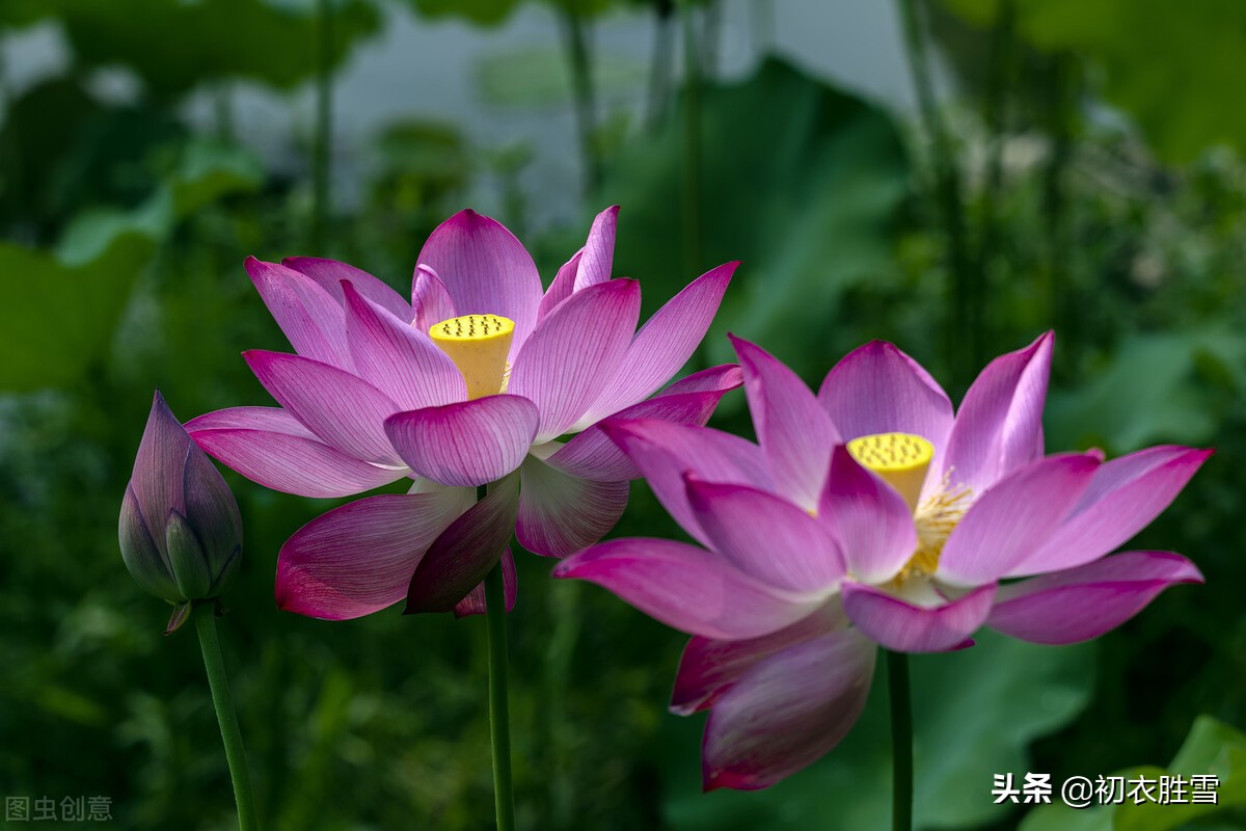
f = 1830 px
Q: Planning a pinch grasp: is the lotus bud narrower than the 7.9 cm finger gap?
(a) Yes (b) No
A: (a) Yes
Q: Distance of the yellow seed pod seen at 896,461 relative to the lotus bud seen at 179,518?
(a) 47.8 cm (b) 23.3 cm (c) 98.3 cm
A: (b) 23.3 cm
Q: How long is the pink lotus flower seen at 873,543 in actual size?
(a) 19.8 cm (b) 13.2 cm (c) 8.8 cm
A: (a) 19.8 cm
Q: How long do you think the lotus bud is?
(a) 3.5 cm (b) 1.7 cm (c) 7.1 cm
A: (c) 7.1 cm
